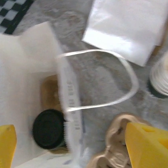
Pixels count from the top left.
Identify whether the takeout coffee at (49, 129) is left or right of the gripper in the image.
Left
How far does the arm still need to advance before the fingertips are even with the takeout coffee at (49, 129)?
18.9 cm
